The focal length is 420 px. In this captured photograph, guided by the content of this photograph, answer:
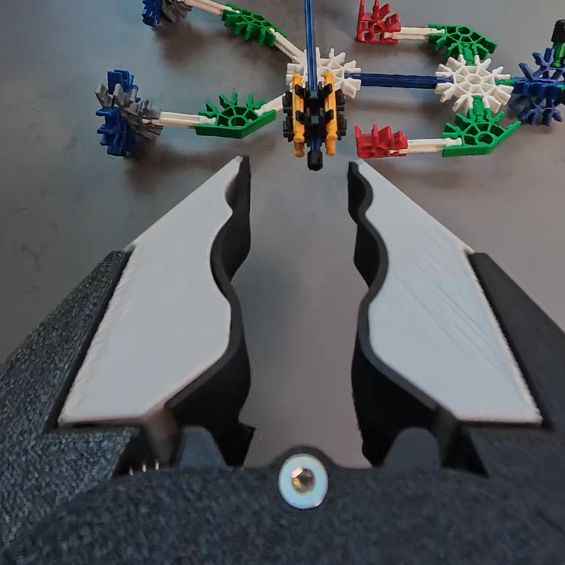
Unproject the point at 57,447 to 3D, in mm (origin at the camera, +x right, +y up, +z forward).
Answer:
(-31, -22, 66)

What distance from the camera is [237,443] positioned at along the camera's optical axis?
0.176 m

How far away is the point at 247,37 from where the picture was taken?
0.668ft

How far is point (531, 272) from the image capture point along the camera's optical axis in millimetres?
190

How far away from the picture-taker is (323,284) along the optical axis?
190 mm

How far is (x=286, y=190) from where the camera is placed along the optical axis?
198 mm

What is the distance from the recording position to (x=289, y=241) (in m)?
0.193

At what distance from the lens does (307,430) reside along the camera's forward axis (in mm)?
178

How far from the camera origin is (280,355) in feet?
0.603

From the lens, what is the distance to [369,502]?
0.055 meters
